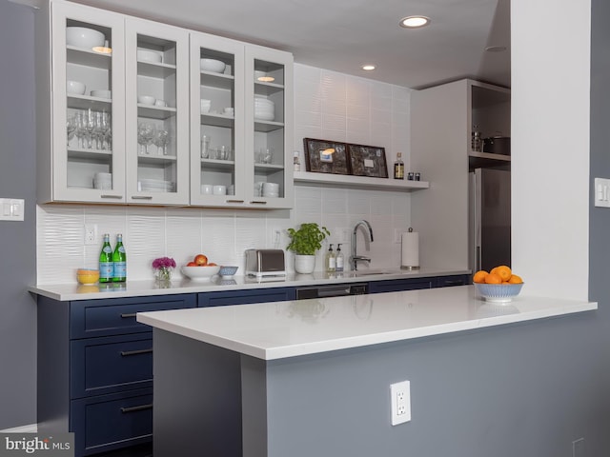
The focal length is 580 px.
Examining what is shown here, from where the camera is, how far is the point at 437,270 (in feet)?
14.5

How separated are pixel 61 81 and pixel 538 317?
254 cm

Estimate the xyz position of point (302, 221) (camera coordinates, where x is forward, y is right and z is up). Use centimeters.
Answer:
(427, -2, 5)

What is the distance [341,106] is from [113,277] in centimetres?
220

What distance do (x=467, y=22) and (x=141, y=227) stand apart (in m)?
2.30

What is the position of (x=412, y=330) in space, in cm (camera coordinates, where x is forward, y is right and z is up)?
(153, 29, -27)

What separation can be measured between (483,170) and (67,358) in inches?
127

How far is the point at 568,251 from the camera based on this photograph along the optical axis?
2170 millimetres

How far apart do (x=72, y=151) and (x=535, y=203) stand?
228 cm

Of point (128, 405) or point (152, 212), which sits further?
point (152, 212)

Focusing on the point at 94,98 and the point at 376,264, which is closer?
the point at 94,98

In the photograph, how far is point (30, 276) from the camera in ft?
10.3

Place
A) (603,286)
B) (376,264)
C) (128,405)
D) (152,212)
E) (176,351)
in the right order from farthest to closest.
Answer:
1. (376,264)
2. (152,212)
3. (128,405)
4. (603,286)
5. (176,351)

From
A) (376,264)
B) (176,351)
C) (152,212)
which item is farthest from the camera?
(376,264)

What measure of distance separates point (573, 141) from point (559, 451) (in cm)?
113

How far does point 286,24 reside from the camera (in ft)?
11.2

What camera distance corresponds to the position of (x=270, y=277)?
371cm

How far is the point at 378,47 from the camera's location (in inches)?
151

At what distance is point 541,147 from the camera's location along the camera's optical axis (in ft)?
7.40

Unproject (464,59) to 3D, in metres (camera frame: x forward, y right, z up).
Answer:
(4.09, 1.13, 1.20)

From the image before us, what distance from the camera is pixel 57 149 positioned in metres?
2.97

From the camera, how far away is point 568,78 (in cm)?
217

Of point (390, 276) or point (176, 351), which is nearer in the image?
point (176, 351)
